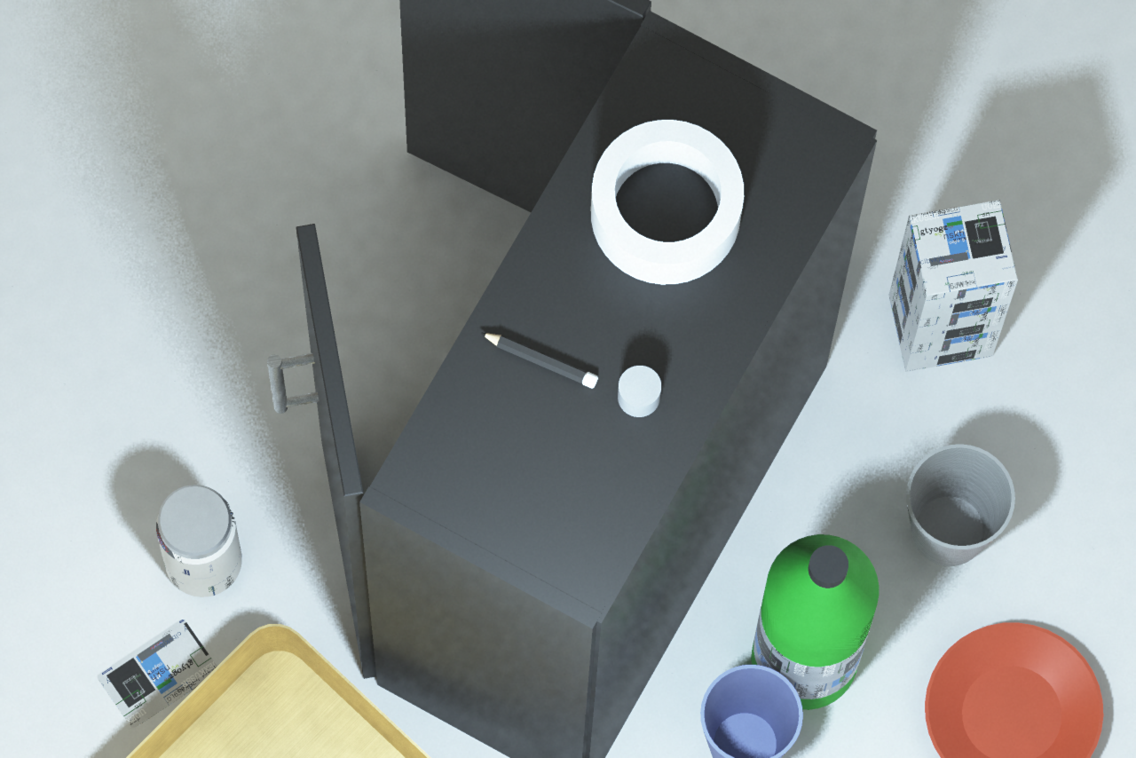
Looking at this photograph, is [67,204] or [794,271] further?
[67,204]

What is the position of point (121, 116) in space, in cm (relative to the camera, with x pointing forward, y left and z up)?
(428.1, 37.8, 22.2)

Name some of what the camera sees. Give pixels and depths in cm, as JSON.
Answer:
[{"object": "cup", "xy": [751, 714], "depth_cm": 413.9}]

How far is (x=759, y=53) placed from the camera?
4.305m

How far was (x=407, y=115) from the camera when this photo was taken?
418.0cm

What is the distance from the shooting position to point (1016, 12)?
4319 millimetres

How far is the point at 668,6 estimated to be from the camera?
431.6 centimetres

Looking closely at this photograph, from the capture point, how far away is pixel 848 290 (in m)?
4.247

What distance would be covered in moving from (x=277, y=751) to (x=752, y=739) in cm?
38.7

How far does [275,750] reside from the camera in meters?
4.126

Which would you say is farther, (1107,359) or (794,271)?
(1107,359)

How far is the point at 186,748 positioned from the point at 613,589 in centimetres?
66.7

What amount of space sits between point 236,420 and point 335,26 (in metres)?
0.357

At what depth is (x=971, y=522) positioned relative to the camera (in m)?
4.187

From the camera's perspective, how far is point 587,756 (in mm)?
4001

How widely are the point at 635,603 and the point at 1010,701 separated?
539mm

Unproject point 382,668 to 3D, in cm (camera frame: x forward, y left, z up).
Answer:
(407.4, 14.9, -23.3)
